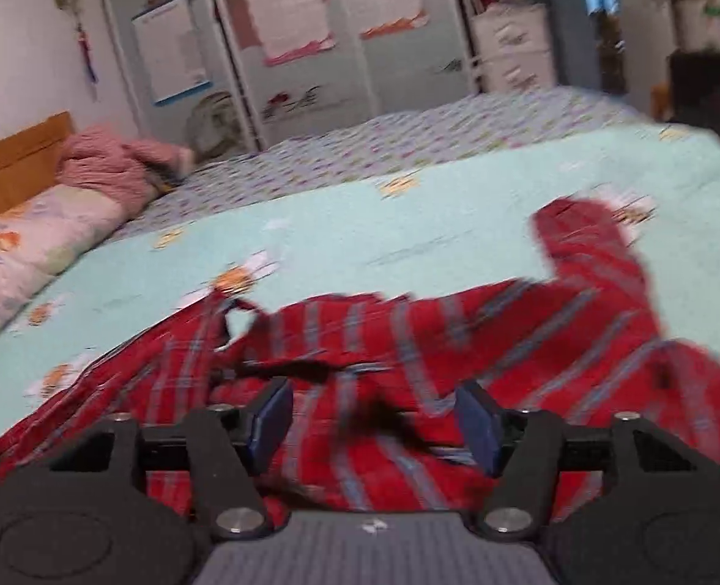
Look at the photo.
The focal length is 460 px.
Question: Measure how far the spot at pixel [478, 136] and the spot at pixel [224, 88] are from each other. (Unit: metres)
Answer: 1.800 m

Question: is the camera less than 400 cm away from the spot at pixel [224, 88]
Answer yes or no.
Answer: yes

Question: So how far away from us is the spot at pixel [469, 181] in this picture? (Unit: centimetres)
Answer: 80.3 cm

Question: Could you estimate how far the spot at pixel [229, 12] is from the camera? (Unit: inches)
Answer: 81.5 in

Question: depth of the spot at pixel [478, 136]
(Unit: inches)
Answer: 41.2 in

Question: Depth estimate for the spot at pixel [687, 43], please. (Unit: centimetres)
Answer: 166.2 cm

